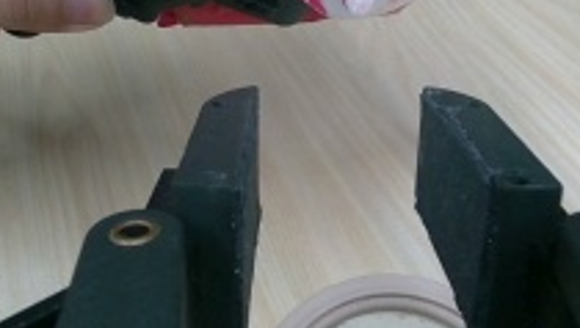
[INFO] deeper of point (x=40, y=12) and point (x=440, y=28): point (x=440, y=28)
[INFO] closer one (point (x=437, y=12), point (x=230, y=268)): point (x=230, y=268)
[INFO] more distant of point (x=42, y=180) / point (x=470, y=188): point (x=42, y=180)
